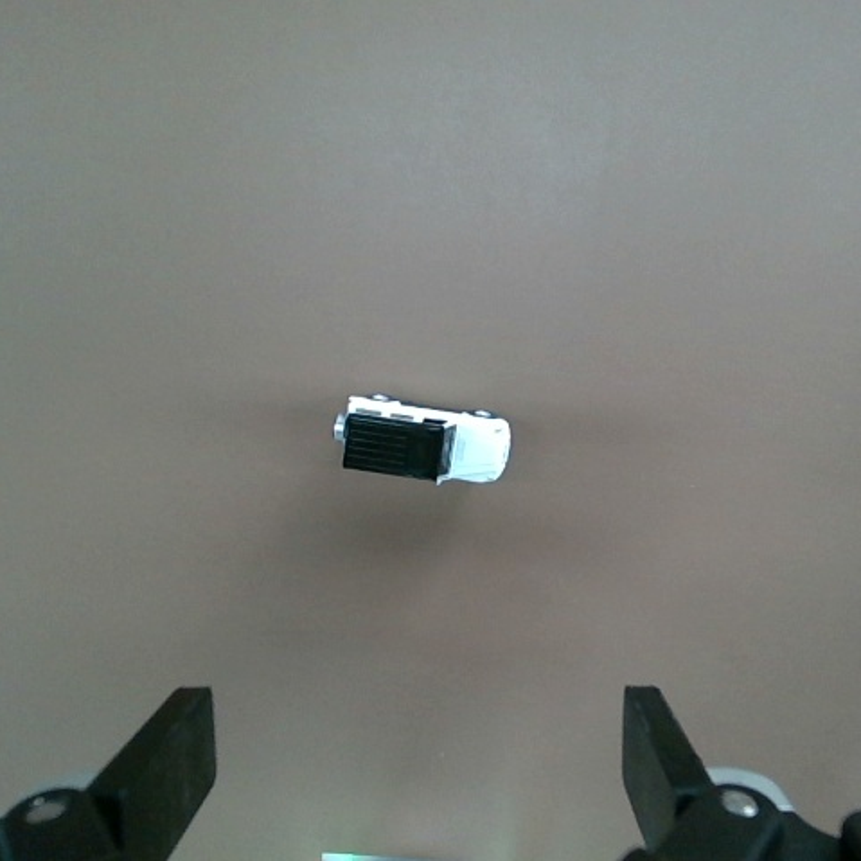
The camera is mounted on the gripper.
[INFO] gripper approach distance the white jeep toy: 30.9 cm.
[INFO] pre-approach end effector alignment for the white jeep toy: Left: 3.8 cm and up: 3.5 cm.
